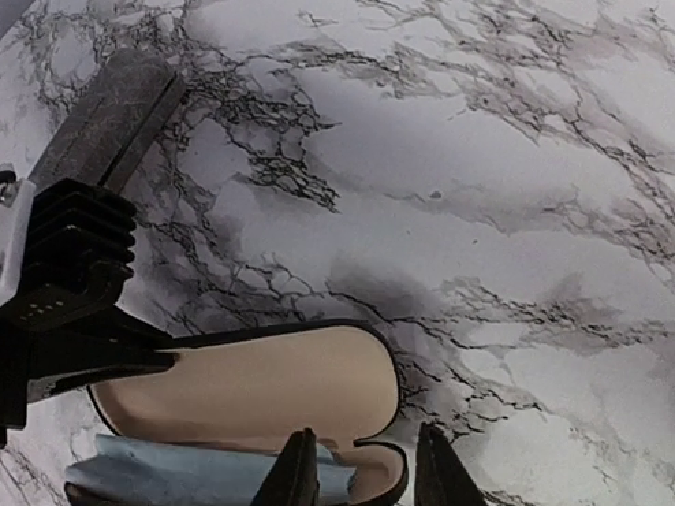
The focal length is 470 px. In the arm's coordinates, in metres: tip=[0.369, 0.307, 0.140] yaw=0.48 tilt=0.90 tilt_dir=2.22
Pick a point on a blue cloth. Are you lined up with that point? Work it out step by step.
Blue cloth: pixel (135, 472)
Where the gripper would land if lowered vertically: (421, 429)
Offset right in the picture ≈ -0.122 m
Offset up in the picture ≈ -0.024 m
Picture right, in the arm's axes = (cos(yaw), sin(yaw)) = (cos(0.48), sin(0.48)) = (0.887, 0.462)
Picture up, in the arm's axes = (-sin(yaw), cos(yaw)) = (-0.462, 0.887)
Move = offset right × picture right + offset up × picture up = -0.122 × (0.887, 0.462) + (-0.024) × (-0.462, 0.887) = (-0.097, -0.078) m
Goal = tip + move = (0.369, 0.307) + (-0.097, -0.078) = (0.272, 0.229) m
Distance to move = √((-0.097)² + (-0.078)²) = 0.124 m
Lined up (within 0.02 m)? 0.124 ≥ 0.02, so no
